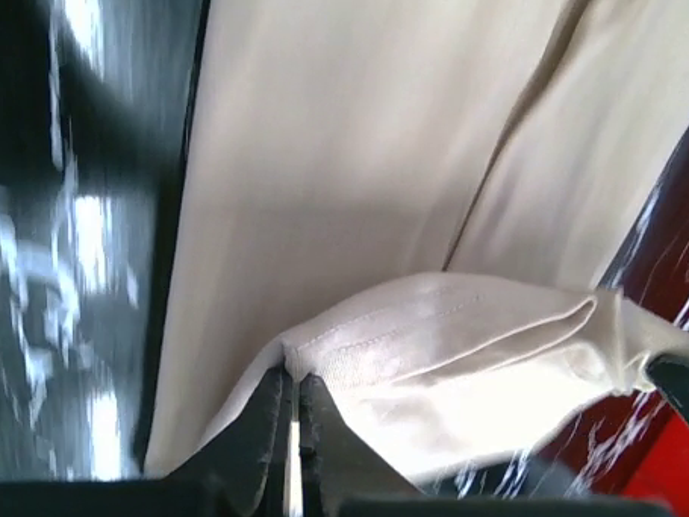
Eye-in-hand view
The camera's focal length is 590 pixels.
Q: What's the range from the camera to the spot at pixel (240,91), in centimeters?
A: 16.8cm
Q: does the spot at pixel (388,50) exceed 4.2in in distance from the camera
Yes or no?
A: yes
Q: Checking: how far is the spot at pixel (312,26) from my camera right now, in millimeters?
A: 169mm
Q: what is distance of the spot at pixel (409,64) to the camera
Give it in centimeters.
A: 19.2cm
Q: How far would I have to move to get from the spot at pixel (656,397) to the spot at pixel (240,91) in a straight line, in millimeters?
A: 432mm
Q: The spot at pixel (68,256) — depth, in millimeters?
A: 166mm
